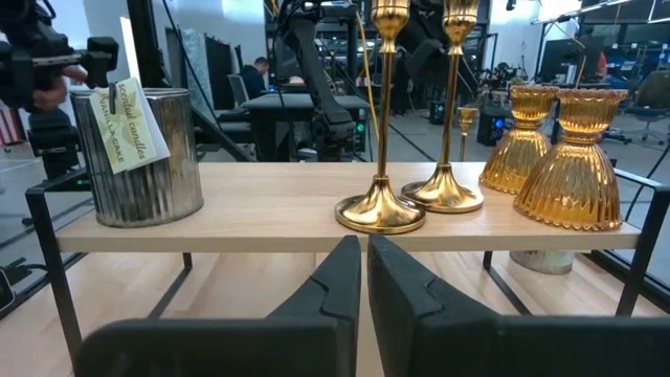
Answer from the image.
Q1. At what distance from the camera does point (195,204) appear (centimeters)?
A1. 25.8 centimeters

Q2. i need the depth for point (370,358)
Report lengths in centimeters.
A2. 31.2 centimeters

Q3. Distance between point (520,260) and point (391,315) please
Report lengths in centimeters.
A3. 47.4 centimeters

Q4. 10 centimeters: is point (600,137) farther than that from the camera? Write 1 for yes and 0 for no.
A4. 1

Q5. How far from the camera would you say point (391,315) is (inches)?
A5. 3.0 inches

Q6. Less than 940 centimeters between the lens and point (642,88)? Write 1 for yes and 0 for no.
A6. 1

